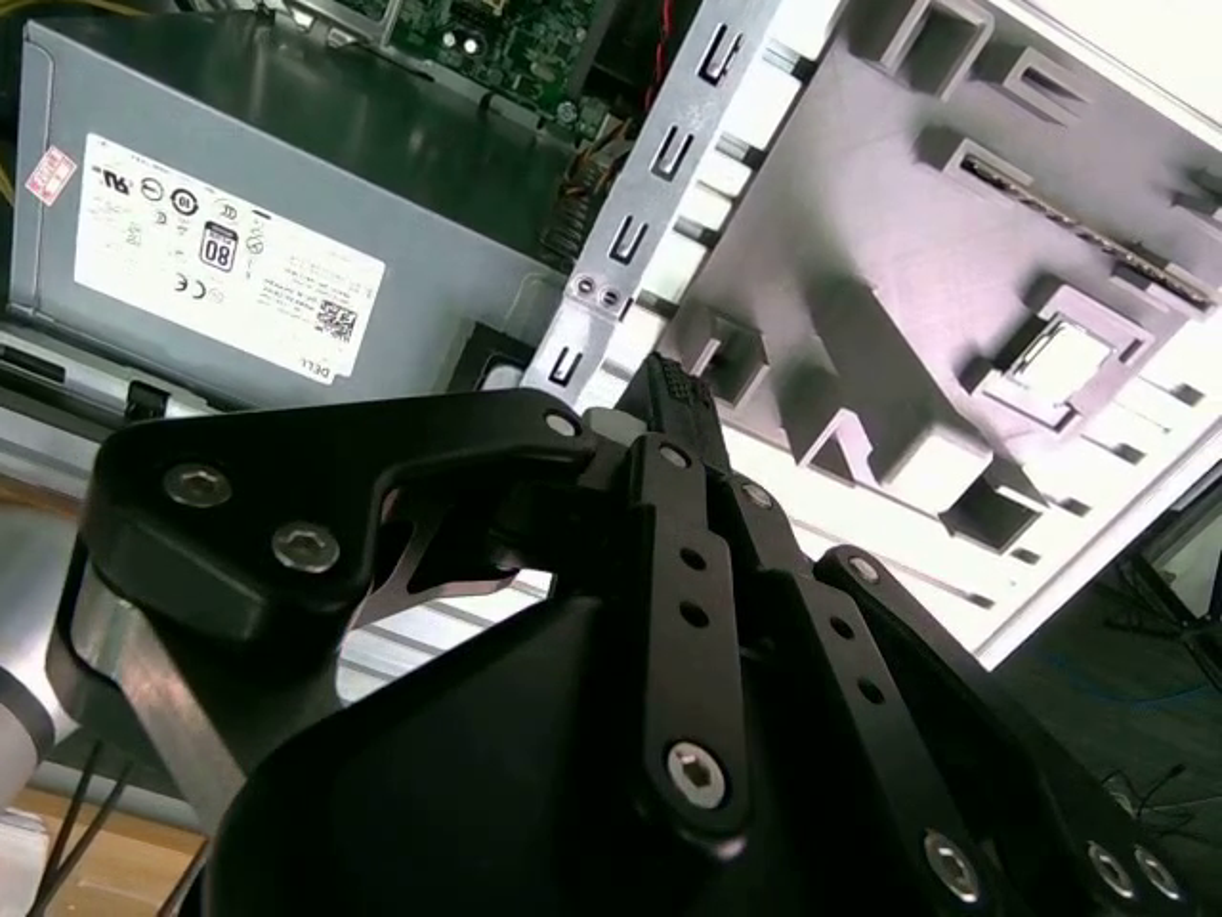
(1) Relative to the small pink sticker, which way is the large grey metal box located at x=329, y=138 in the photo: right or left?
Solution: Right.
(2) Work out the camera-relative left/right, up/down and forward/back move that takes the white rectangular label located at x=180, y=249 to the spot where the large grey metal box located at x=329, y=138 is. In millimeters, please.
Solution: Right: 39 mm, then up: 30 mm, then forward: 2 mm.
